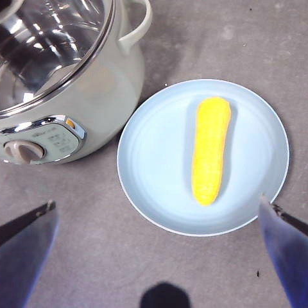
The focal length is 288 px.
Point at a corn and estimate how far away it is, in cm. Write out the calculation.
Position in the image: (211, 150)
Endpoints: (205, 206), (215, 97)
Span in pixels = √((215 - 205)² + (206 - 97)²) = 109 px
Actual span ≈ 13.1 cm
Distance = focal length · actual span / span in pixels = 288 · 13.1 / 109 = 34.6 cm
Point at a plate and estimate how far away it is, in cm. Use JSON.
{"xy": [155, 161], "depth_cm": 36.9}
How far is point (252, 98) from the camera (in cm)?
36.0
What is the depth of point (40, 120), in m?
0.29
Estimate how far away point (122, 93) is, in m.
0.34
